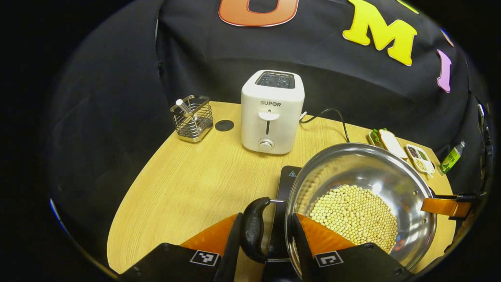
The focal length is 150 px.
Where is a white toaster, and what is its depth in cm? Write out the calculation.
Position in the image: (272, 90)
Edges: (241, 107), (299, 115)
Apparent span = √((299 - 241)² + (115 - 107)²) = 59 px
Actual span ≈ 10.6 cm
Depth = focal length × actual span / apparent span = 150 × 10.6 / 59 = 26.9 cm
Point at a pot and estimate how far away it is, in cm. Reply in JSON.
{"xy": [351, 163], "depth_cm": 22.4}
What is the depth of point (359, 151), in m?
0.214
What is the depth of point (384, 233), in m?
0.168
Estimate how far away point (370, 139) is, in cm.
42.6
